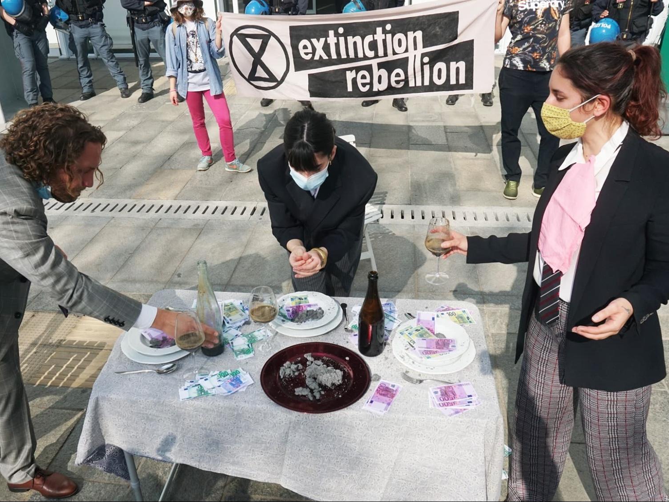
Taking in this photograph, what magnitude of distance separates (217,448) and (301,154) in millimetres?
1521

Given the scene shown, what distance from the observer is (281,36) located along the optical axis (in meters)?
6.25

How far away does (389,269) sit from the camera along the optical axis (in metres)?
4.91

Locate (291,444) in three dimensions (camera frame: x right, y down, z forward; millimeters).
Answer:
(-175, 771, 2202)

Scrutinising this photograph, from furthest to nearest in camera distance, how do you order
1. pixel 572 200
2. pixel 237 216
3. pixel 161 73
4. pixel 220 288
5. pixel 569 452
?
pixel 161 73 → pixel 237 216 → pixel 220 288 → pixel 569 452 → pixel 572 200

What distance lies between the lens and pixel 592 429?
7.96ft

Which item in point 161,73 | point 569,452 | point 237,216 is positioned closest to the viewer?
point 569,452

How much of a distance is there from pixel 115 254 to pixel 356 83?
3262 millimetres

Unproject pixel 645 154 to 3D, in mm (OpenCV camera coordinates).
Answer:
(1174, -364, 2128)

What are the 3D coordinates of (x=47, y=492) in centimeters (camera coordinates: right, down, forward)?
(-154, 130, 293)

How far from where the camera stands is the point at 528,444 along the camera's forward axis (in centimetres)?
270

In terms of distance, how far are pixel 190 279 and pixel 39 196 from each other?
2492 millimetres

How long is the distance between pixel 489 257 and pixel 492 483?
103 centimetres

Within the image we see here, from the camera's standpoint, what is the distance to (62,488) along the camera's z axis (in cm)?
294

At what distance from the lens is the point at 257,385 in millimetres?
2309

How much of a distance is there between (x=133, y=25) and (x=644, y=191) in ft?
29.9

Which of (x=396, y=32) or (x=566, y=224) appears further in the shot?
(x=396, y=32)

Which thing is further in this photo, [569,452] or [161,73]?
[161,73]

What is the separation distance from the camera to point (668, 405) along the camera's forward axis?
3.50m

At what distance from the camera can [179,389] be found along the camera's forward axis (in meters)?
2.29

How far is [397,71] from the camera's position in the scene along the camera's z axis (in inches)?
245

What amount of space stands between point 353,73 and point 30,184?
462 centimetres

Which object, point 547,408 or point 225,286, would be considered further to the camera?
point 225,286
